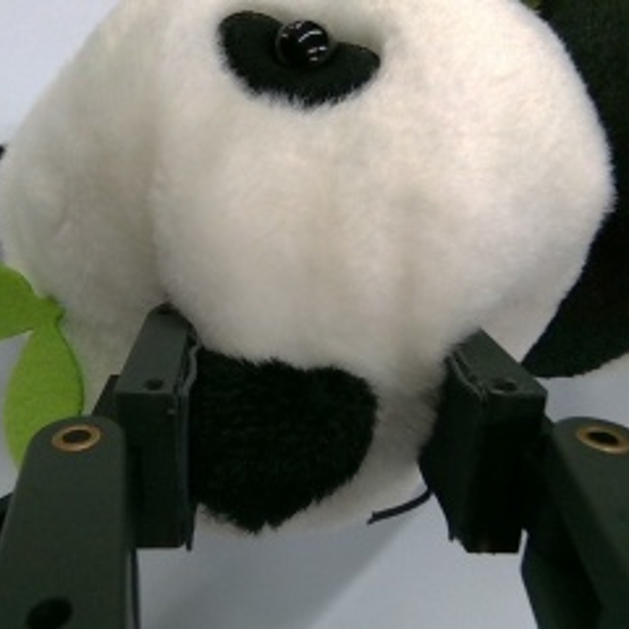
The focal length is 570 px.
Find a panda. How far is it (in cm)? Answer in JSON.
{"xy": [370, 176], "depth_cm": 9.8}
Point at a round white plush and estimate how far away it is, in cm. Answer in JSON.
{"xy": [342, 229], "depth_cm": 9.2}
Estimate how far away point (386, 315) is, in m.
0.084
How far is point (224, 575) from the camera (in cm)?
14.5
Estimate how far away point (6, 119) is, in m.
0.200
